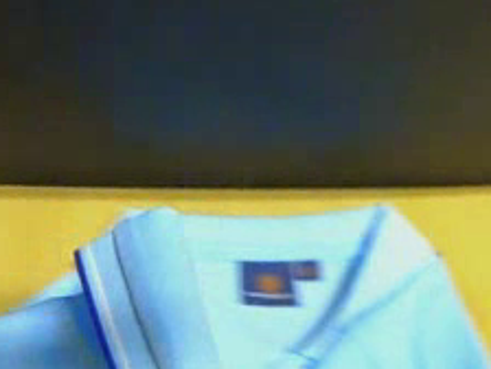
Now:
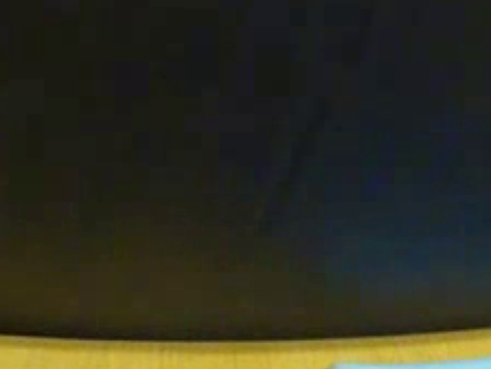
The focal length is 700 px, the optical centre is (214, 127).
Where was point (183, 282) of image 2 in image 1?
out of view
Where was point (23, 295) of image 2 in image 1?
out of view
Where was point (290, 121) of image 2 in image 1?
out of view
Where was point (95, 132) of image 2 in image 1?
out of view
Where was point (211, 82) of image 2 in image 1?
out of view
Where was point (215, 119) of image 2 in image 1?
out of view
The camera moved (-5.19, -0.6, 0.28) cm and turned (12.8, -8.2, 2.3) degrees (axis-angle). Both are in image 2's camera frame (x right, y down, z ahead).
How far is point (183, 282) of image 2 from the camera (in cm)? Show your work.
In image 1: out of view, so can't triangulate
Estimated depth ≈ 29.4 cm
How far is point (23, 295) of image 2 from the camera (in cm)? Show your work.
In image 1: out of view, so can't triangulate
Estimated depth ≈ 29.9 cm
